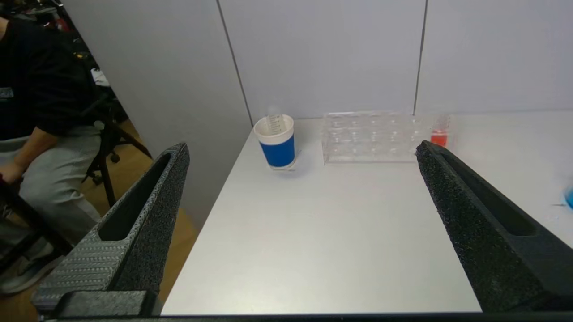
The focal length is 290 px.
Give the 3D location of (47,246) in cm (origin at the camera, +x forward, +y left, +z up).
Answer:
(148.0, 122.2, -45.5)

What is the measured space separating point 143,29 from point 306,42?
1.288 feet

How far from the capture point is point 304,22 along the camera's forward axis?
1.910ft

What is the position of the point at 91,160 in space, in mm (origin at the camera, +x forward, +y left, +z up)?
(1321, 886, -6)

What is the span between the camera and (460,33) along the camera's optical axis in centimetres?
53.8

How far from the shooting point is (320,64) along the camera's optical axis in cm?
63.5

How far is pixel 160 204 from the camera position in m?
0.091

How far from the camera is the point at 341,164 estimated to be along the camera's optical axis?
0.599 metres

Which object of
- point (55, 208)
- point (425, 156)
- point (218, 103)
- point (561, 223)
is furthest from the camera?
point (55, 208)

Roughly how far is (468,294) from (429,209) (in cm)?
14.2

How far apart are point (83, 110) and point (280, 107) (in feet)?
3.385

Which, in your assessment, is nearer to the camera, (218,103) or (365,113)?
(365,113)

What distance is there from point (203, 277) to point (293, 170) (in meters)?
0.274

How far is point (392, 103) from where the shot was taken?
2.157 feet

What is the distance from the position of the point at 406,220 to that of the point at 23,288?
192.2 cm

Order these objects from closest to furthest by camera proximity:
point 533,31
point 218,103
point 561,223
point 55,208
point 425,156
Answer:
1. point 425,156
2. point 561,223
3. point 533,31
4. point 218,103
5. point 55,208

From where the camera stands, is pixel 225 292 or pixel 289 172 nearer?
pixel 225 292

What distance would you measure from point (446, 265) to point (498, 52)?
0.424m

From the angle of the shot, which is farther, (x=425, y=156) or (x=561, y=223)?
(x=561, y=223)

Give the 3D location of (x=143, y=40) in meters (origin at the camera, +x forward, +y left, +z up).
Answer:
(0.702, 0.344, 0.289)

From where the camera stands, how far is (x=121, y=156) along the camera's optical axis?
2401mm

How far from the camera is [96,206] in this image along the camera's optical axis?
1.845 metres

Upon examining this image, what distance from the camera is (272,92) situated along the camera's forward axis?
0.714 metres
